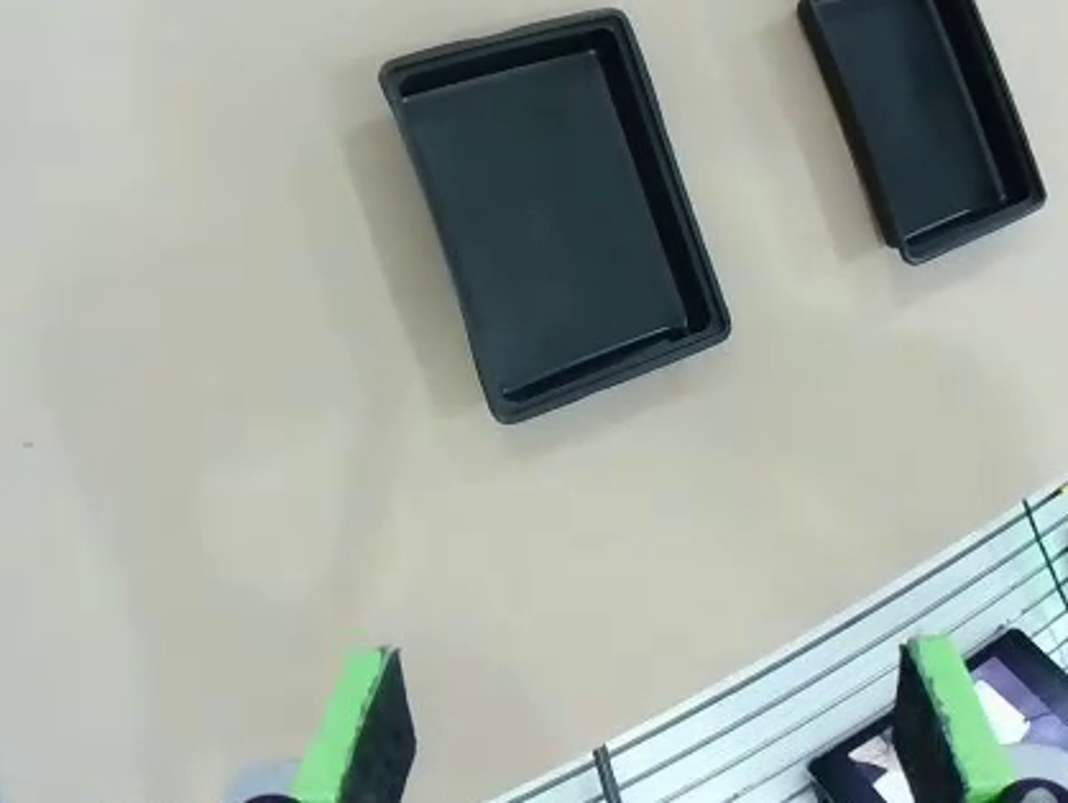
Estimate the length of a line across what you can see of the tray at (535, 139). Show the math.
Real size ≈ 18.9 cm
Opposite edges: (500, 38), (615, 382)
Size in the image = √((615 - 500)² + (382 - 38)²) = 363 px
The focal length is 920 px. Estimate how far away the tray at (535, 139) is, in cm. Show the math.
Distance = focal length · real size / size in the image = 920 · 18.9 / 363 = 47.9 cm
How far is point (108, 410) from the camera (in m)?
0.403
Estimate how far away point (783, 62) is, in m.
0.541
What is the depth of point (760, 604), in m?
0.539
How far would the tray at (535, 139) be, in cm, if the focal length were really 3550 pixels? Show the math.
Distance = focal length · real size / size in the image = 3550 · 18.9 / 363 = 184.8 cm
